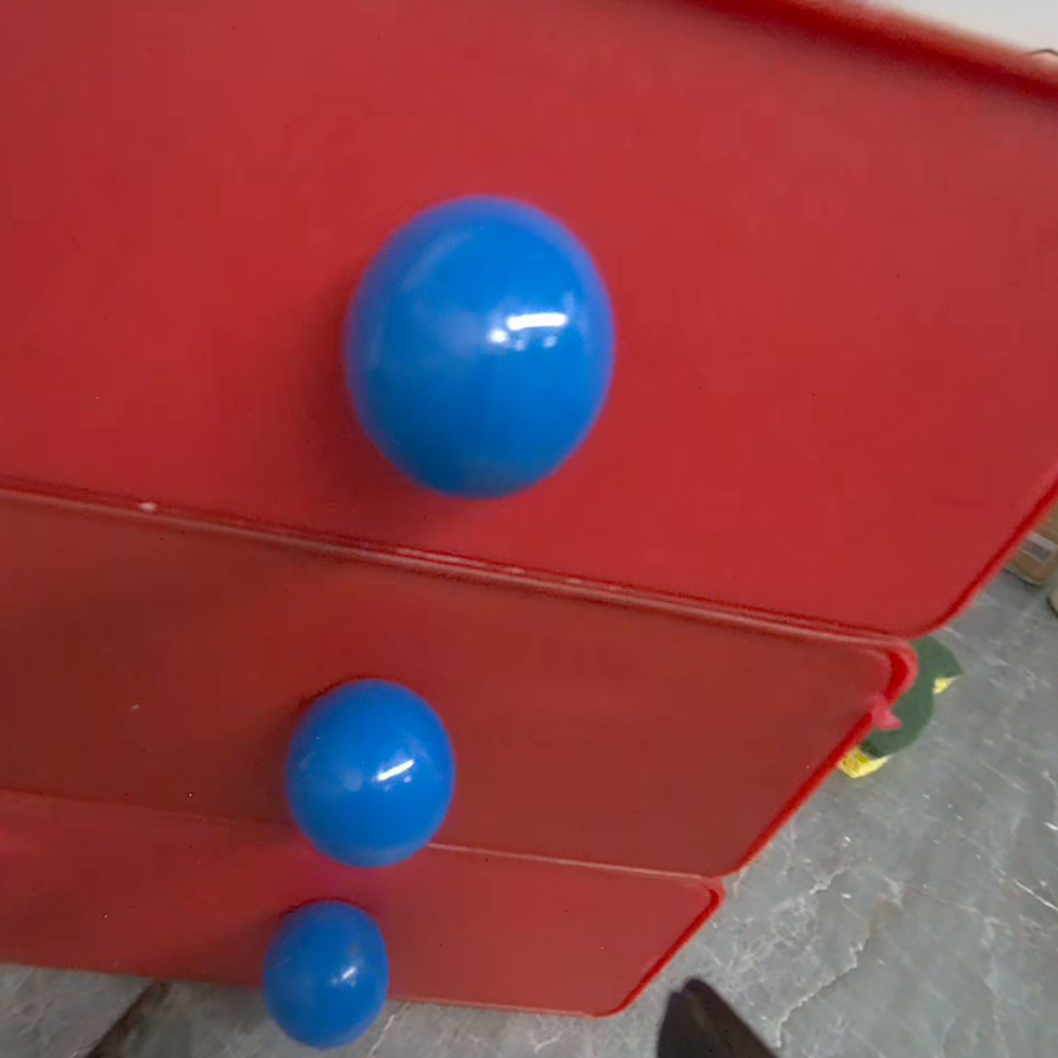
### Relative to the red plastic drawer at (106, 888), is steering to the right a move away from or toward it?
away from

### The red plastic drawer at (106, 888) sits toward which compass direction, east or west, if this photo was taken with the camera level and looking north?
west

